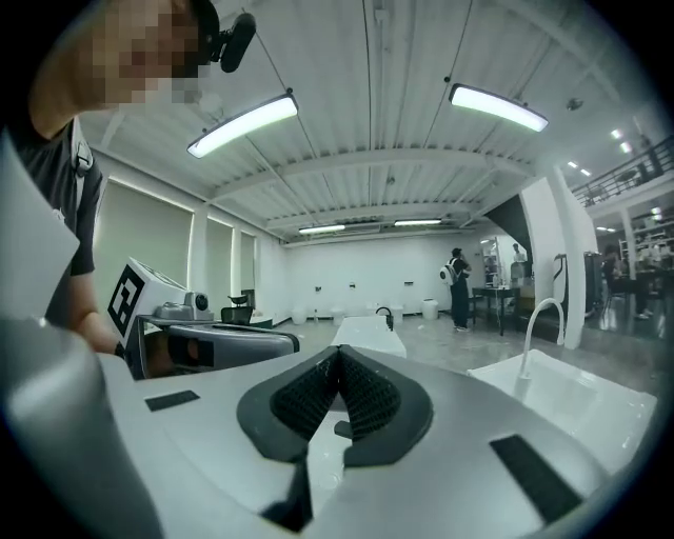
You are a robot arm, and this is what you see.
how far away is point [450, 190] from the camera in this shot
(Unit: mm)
2584 mm
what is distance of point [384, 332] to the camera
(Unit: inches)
73.8 in
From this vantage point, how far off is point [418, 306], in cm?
440.3 cm
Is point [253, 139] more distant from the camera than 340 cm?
Nope
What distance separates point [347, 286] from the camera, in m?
4.744 m
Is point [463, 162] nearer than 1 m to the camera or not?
Nope
